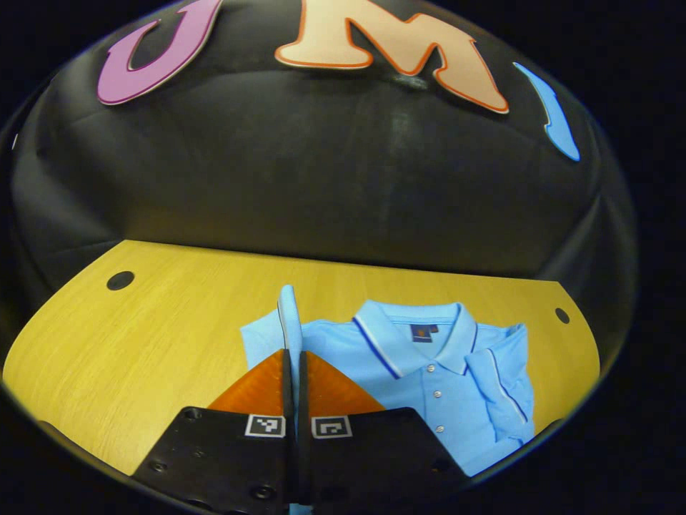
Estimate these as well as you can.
Prompt: In this picture, how far from the camera is the light blue shirt @ 434,379 in centimetres?
Response: Estimated at 19 centimetres.

Prompt: does the camera sit more than 8 centimetres from the wooden table @ 127,343
True or false?
Response: True

Prompt: How far away does the spot at 311,322 sit from the point where this was shot in centimetres?
Response: That's 24 centimetres.

Prompt: Depth to the spot at 354,211, please. Use centimetres.
Response: That's 30 centimetres.

Prompt: The spot at 390,138 is how far from the camera in centimetres?
Response: The depth is 24 centimetres.

Prompt: Measure how far the spot at 145,126 and the spot at 390,138 are from each other. Use centimetres.
Response: Estimated: 33 centimetres.

